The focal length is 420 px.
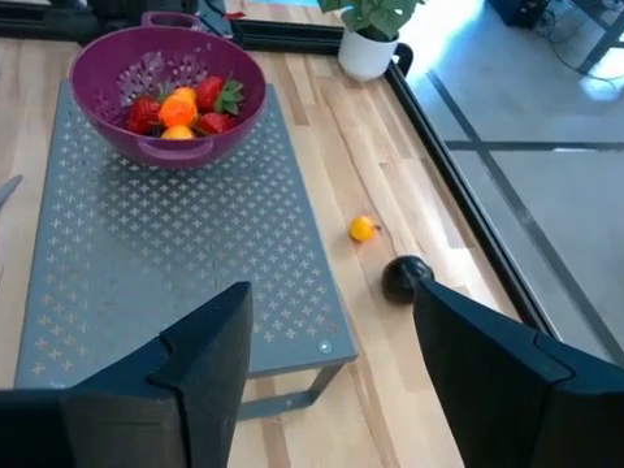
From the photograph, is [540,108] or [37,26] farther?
[540,108]

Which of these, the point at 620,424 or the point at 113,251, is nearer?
the point at 620,424

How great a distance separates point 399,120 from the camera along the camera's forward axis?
2.370 feet

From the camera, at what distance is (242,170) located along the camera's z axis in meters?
0.387

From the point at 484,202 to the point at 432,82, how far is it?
0.906 metres

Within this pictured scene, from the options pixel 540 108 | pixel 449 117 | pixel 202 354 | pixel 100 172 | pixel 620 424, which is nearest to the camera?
pixel 620 424

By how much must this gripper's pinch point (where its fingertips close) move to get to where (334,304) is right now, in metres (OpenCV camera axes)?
(0.009, 0.036, 0.216)

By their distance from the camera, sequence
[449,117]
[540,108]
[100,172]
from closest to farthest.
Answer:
[100,172] → [449,117] → [540,108]

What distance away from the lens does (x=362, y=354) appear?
45.5 cm

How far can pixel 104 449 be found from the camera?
4.1 cm

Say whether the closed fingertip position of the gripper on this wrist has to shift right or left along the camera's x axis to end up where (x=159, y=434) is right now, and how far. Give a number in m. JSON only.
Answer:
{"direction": "left", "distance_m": 0.027}

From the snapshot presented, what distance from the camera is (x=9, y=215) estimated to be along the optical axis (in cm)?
45.9

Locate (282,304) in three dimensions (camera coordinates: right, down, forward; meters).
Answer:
(-0.022, 0.053, 0.317)

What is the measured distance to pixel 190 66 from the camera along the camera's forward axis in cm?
39.2

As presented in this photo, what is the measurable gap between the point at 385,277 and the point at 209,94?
27.5 centimetres

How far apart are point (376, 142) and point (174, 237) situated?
16.80 inches

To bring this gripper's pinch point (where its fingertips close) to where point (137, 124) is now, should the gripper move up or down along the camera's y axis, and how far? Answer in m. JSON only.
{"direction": "up", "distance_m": 0.112}

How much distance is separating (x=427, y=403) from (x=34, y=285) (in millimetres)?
371

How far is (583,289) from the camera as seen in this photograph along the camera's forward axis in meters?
1.780

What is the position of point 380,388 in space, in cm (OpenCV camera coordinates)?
(7.0, 15.8, 43.6)

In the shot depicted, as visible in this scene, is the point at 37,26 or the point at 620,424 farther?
the point at 37,26

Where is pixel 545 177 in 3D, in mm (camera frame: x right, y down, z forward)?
(1189, -289, 2173)

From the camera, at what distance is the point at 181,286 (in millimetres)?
308

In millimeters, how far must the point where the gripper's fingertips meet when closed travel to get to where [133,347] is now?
215

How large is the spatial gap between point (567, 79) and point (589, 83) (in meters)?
0.167

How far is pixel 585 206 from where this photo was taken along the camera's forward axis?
2104 millimetres

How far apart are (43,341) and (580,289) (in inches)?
78.46
